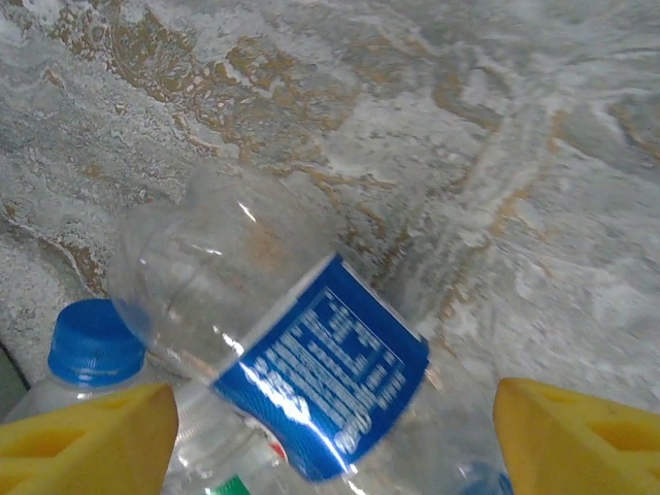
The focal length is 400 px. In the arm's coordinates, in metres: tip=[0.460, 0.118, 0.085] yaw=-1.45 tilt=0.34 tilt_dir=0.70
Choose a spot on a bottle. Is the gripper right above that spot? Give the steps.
Bottle: at (326, 389)
Spot straight below the gripper: (341, 385)
Gap right in the picture: about -0.004 m
Gap up in the picture: about -0.001 m
Picture right, in the arm's axes = (cos(yaw), sin(yaw)) = (cos(-1.45), sin(-1.45)) = (0.121, -0.993)
Picture up, in the arm's axes = (-sin(yaw), cos(yaw)) = (0.993, 0.121)
Move = gap right * picture right + gap up * picture up = -0.004 * (0.121, -0.993) + (-0.001) * (0.993, 0.121) = (-0.001, 0.004) m
Target = tip + move = (0.460, 0.118) + (-0.001, 0.004) = (0.459, 0.122) m
Length of the move = sqrt((-0.001)^2 + 0.004^2) = 0.004 m
Lined up (within 0.02 m)? 0.004 < 0.02, so yes
